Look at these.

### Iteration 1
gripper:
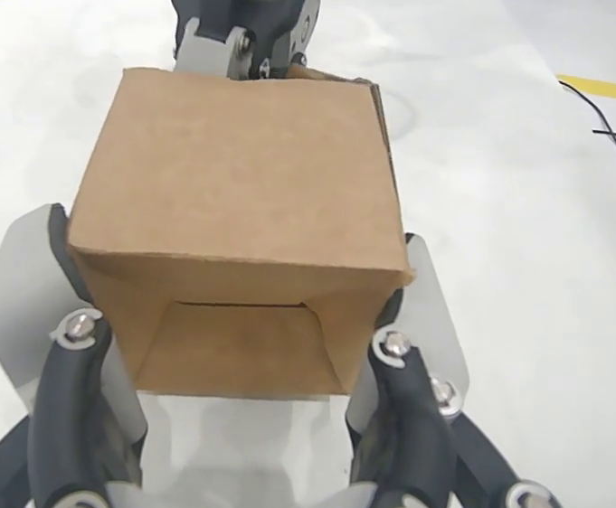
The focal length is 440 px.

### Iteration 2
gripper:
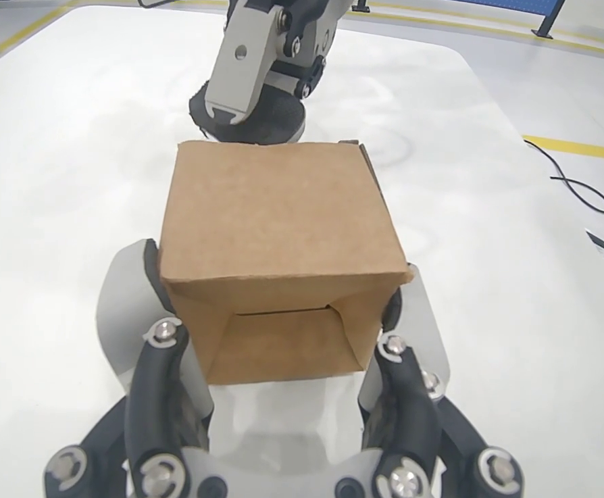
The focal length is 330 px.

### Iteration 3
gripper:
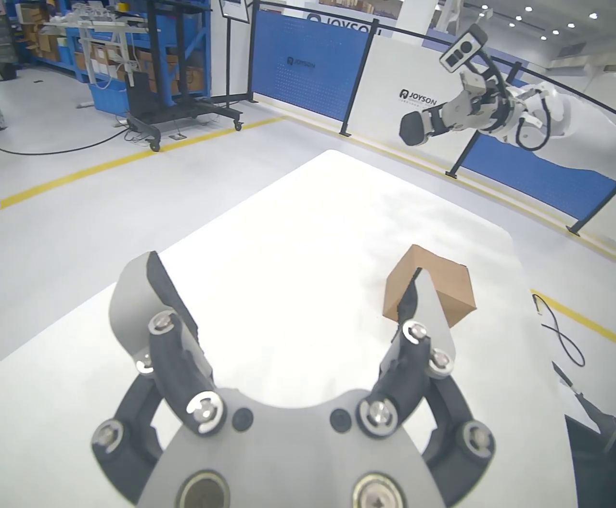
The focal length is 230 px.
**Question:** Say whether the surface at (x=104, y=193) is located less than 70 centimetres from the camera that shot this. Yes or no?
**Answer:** No

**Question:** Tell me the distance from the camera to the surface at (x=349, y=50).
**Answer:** The distance from the camera to the surface at (x=349, y=50) is 248.6 centimetres.

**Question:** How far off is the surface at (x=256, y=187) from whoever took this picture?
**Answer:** As far as I can tell, the surface at (x=256, y=187) is 168.7 centimetres from the camera.

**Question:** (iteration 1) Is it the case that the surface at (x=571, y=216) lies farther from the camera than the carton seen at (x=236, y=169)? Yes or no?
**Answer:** Yes

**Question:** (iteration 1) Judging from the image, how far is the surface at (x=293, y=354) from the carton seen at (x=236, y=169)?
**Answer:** Straight-line distance, the surface at (x=293, y=354) to the carton seen at (x=236, y=169): 6.6 centimetres.

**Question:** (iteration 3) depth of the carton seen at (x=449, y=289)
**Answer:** Looking through the camera, the carton seen at (x=449, y=289) is about 27.7 centimetres away.

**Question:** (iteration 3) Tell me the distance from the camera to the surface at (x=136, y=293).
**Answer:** Relative to the camera, the surface at (x=136, y=293) sits at a depth of 8.1 centimetres.

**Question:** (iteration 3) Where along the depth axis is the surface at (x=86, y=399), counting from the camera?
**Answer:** The distance between the lens and the surface at (x=86, y=399) is 18.6 centimetres.

